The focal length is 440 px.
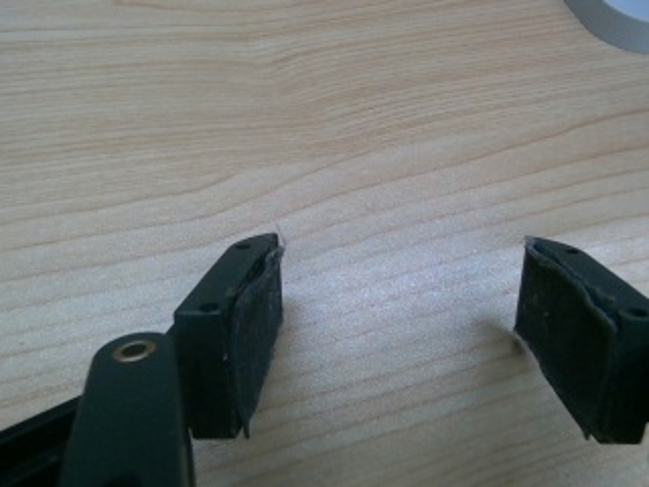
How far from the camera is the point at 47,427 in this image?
2.52 inches

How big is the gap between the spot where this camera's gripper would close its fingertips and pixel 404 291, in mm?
5

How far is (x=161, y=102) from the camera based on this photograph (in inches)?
5.83

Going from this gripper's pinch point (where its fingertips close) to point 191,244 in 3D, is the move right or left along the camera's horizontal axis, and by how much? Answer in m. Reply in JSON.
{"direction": "left", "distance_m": 0.054}

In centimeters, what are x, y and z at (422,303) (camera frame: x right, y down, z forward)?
(2.5, 1.5, 11.1)

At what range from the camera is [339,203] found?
12.7cm

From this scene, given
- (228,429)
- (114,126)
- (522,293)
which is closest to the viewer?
(228,429)

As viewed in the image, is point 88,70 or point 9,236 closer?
point 9,236

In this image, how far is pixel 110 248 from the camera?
4.74 inches

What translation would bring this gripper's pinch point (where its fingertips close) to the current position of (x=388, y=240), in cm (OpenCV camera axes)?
(-0.1, -0.8, 0.8)

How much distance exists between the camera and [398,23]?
17.0 centimetres

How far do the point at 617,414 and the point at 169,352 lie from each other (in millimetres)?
70

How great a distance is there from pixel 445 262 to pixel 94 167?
0.344ft

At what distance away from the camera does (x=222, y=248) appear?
0.393ft

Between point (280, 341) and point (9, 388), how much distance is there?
6.0cm

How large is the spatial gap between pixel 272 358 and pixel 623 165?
0.12 metres

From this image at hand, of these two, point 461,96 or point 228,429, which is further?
point 461,96

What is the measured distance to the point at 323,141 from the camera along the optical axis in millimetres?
139

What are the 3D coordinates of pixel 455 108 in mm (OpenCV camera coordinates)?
(45, -46, 146)

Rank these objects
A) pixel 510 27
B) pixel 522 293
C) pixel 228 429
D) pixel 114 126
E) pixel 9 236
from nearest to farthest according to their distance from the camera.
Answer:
1. pixel 228 429
2. pixel 522 293
3. pixel 9 236
4. pixel 114 126
5. pixel 510 27

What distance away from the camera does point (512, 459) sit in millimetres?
92

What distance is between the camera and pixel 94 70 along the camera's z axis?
156 mm

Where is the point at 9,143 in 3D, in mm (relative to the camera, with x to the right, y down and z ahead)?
(-94, -30, 139)

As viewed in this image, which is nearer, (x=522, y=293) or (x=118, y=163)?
(x=522, y=293)

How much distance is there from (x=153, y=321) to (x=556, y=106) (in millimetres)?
144

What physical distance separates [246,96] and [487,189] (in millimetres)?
84

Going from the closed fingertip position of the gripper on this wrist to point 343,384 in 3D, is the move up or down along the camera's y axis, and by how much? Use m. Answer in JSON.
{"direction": "down", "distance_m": 0.025}
